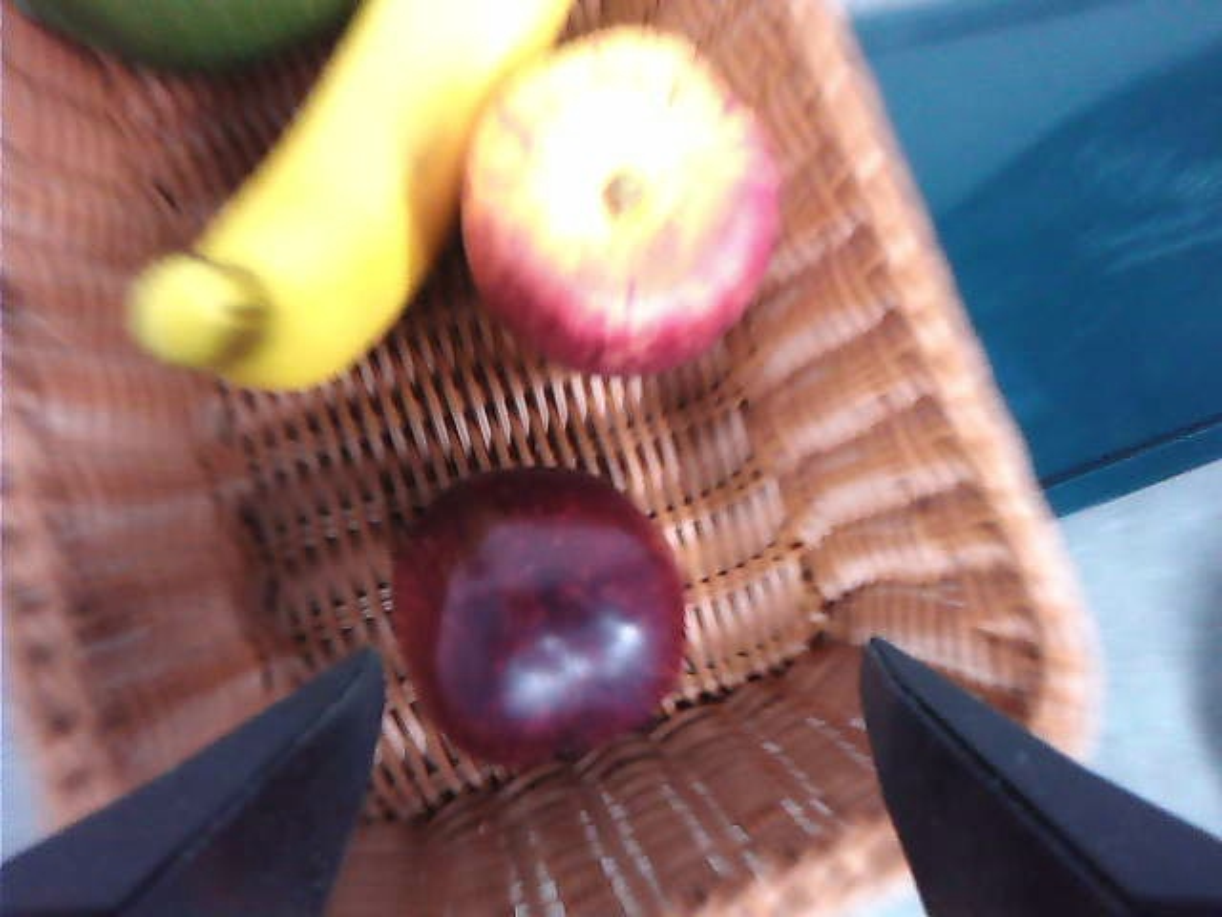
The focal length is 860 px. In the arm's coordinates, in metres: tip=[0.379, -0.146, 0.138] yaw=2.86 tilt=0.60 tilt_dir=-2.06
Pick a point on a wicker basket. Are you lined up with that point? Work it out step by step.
Wicker basket: pixel (915, 440)
Spot straight below the gripper: (599, 667)
Gap right in the image: about 0.074 m
Gap up in the image: about 0.051 m
Image right, in the arm's axes = (cos(yaw), sin(yaw)) = (cos(2.86), sin(2.86)) = (-0.961, 0.278)
Image up, in the arm's axes = (-sin(yaw), cos(yaw)) = (-0.278, -0.961)
Move = gap right * image right + gap up * image up = 0.074 * (-0.961, 0.278) + 0.051 * (-0.278, -0.961) = (-0.085, -0.028) m
Goal = tip + move = (0.379, -0.146) + (-0.085, -0.028) = (0.294, -0.174) m
Length of the move = sqrt((-0.085)^2 + (-0.028)^2) = 0.089 m
Lined up (within 0.02 m)? 0.089 >= 0.02, so no
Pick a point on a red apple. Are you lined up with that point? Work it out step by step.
Red apple: pixel (623, 199)
Spot straight below the gripper: (599, 667)
Gap right in the image: about 0.004 m
Gap up in the image: about 0.092 m
Image right, in the arm's axes = (cos(yaw), sin(yaw)) = (cos(2.86), sin(2.86)) = (-0.961, 0.278)
Image up, in the arm's axes = (-sin(yaw), cos(yaw)) = (-0.278, -0.961)
Move = gap right * image right + gap up * image up = 0.004 * (-0.961, 0.278) + 0.092 * (-0.278, -0.961) = (-0.029, -0.087) m
Goal = tip + move = (0.379, -0.146) + (-0.029, -0.087) = (0.350, -0.233) m
Length of the move = sqrt((-0.029)^2 + (-0.087)^2) = 0.092 m
Lined up (within 0.02 m)? 0.092 >= 0.02, so no
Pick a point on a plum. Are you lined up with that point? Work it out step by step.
Plum: pixel (539, 614)
Spot straight below the gripper: (599, 667)
Gap right in the image: about -0.012 m
Gap up in the image: about 0.010 m
Image right, in the arm's axes = (cos(yaw), sin(yaw)) = (cos(2.86), sin(2.86)) = (-0.961, 0.278)
Image up, in the arm's axes = (-sin(yaw), cos(yaw)) = (-0.278, -0.961)
Move = gap right * image right + gap up * image up = -0.012 * (-0.961, 0.278) + 0.010 * (-0.278, -0.961) = (0.009, -0.013) m
Goal = tip + move = (0.379, -0.146) + (0.009, -0.013) = (0.388, -0.159) m
Length of the move = sqrt(0.009^2 + (-0.013)^2) = 0.016 m
Lined up (within 0.02 m)? 0.016 < 0.02, so yes
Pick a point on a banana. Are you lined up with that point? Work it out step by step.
Banana: pixel (335, 191)
Spot straight below the gripper: (599, 667)
Gap right in the image: about -0.054 m
Gap up in the image: about 0.095 m
Image right, in the arm's axes = (cos(yaw), sin(yaw)) = (cos(2.86), sin(2.86)) = (-0.961, 0.278)
Image up, in the arm's axes = (-sin(yaw), cos(yaw)) = (-0.278, -0.961)
Move = gap right * image right + gap up * image up = -0.054 * (-0.961, 0.278) + 0.095 * (-0.278, -0.961) = (0.025, -0.106) m
Goal = tip + move = (0.379, -0.146) + (0.025, -0.106) = (0.404, -0.252) m
Length of the move = sqrt(0.025^2 + (-0.106)^2) = 0.109 m
Lined up (within 0.02 m)? 0.109 >= 0.02, so no
